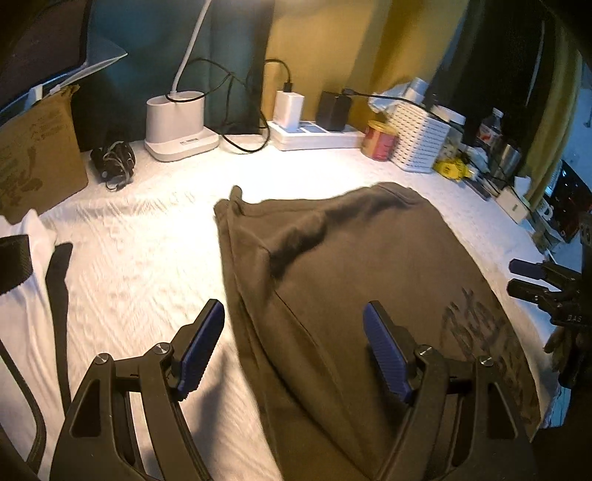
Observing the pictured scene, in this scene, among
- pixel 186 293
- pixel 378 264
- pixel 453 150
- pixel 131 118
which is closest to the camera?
pixel 186 293

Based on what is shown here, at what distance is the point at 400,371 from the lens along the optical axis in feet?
0.218

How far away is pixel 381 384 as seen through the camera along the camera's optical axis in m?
0.108

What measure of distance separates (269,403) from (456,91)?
118.9cm

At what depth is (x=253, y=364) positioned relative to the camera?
117mm

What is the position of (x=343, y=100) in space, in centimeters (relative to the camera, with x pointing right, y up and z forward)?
(8.2, 24.0, 31.4)

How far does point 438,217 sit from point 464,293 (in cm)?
10.3

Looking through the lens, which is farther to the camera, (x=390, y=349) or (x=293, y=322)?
(x=293, y=322)

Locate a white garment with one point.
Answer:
(22, 296)

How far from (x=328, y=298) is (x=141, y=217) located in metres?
0.179

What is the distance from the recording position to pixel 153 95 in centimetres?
23.1

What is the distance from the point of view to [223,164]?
265 mm

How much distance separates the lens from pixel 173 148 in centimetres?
25.3

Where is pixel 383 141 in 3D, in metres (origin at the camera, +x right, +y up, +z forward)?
(0.156, 0.181, 0.346)

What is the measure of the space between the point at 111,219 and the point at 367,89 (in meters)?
0.478

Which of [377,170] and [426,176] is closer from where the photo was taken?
[377,170]

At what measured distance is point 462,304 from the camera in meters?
0.165

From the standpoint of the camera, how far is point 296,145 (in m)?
0.324
